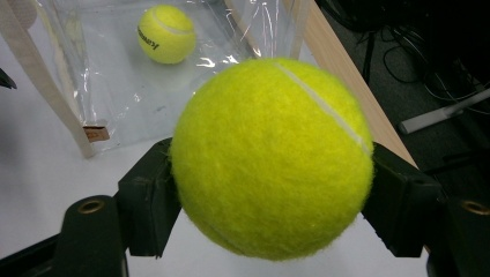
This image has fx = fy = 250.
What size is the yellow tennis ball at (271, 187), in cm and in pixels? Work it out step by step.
True size ≈ 5.8 cm
Endpoints: (271, 59), (271, 259)
Apparent size = 259 - 59 = 200 px
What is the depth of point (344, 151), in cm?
6.5
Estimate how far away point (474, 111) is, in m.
1.496
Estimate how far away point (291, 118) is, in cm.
6.4
